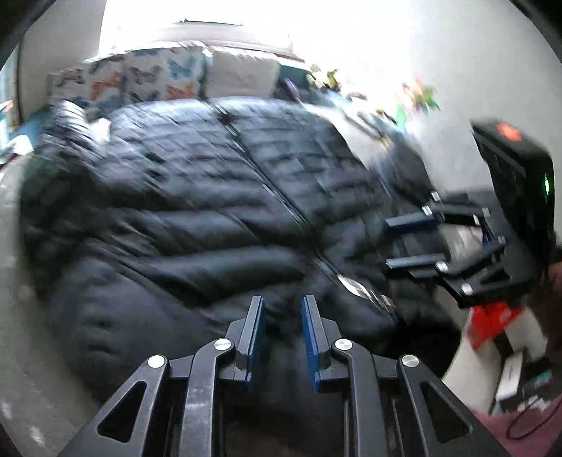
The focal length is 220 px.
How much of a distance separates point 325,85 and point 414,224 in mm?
2296

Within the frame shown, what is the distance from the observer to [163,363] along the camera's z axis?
58 millimetres

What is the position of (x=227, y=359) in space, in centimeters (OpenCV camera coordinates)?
(-1.9, 4.6, 6.7)

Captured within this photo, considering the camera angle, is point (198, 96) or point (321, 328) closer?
point (321, 328)

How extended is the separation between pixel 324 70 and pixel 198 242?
2.563 m

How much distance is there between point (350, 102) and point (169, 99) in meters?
1.559

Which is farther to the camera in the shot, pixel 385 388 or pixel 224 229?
pixel 224 229

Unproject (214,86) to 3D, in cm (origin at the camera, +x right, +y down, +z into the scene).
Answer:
(-54.3, -118.0, 150.7)

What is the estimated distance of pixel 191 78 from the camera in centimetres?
134.9

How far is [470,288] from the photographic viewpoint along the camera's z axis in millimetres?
141

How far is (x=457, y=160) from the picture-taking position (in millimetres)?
1239

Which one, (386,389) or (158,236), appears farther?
(158,236)

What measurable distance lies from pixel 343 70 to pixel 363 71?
25.8cm

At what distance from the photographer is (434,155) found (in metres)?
1.390

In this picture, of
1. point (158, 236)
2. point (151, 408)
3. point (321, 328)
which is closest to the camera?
point (151, 408)

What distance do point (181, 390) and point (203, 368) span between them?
17 mm

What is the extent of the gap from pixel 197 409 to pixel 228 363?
0.025 m

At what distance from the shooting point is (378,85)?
1621mm

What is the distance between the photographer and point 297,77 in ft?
6.188

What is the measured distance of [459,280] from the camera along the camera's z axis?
0.158 m

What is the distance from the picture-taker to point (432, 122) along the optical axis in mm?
1324

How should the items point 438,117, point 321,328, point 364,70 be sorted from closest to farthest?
point 321,328 → point 438,117 → point 364,70

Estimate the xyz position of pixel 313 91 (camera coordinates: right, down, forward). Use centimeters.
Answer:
(34.6, -149.9, 206.3)
